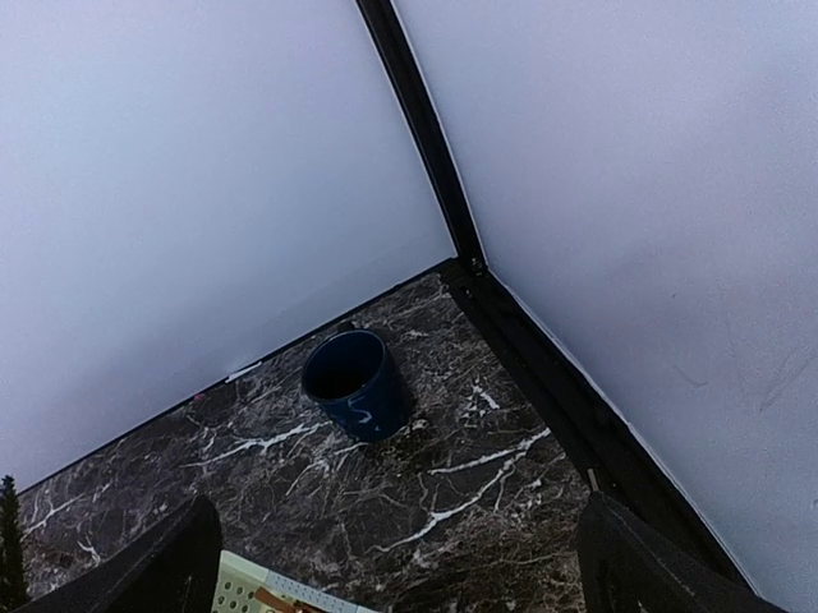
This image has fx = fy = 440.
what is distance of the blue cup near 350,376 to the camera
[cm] about 45.2cm
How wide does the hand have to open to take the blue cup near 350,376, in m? about 0.079m
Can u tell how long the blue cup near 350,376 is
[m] about 0.113m
